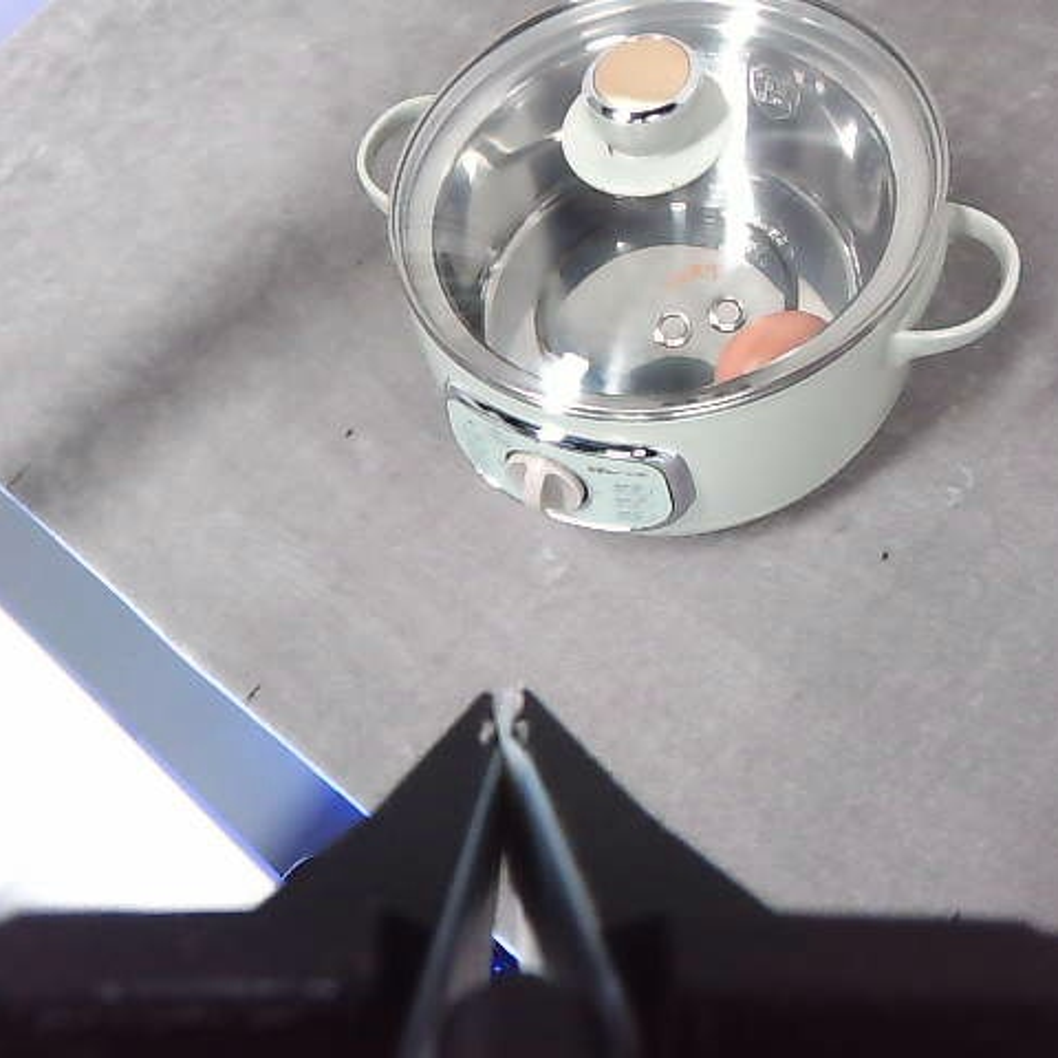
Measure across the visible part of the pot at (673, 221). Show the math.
Real size ~ 23.4 cm
Opposite edges: (441, 389), (931, 104)
Size in the image = sqrt((931 - 441)**2 + (389 - 104)**2) = 567 px
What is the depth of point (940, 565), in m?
0.480
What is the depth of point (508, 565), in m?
0.523
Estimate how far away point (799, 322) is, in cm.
43.8
